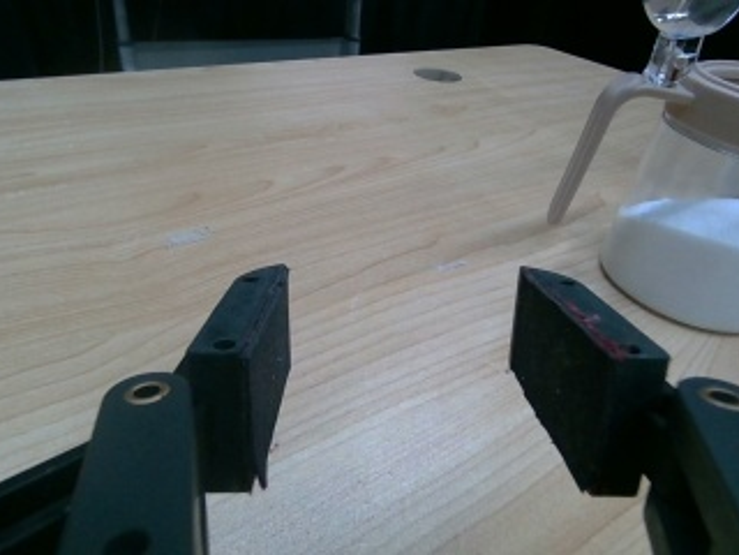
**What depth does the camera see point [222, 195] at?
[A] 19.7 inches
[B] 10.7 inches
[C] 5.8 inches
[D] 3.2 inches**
[B] 10.7 inches

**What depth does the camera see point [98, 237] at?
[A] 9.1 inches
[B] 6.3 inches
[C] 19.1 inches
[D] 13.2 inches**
[A] 9.1 inches

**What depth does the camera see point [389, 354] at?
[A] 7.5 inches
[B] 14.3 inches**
[A] 7.5 inches

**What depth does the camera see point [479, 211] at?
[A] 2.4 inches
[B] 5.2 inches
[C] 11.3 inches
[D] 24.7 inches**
[C] 11.3 inches

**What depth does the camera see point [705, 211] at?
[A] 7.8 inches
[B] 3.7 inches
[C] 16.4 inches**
[A] 7.8 inches

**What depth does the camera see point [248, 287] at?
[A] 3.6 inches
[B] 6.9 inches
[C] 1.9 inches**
[A] 3.6 inches

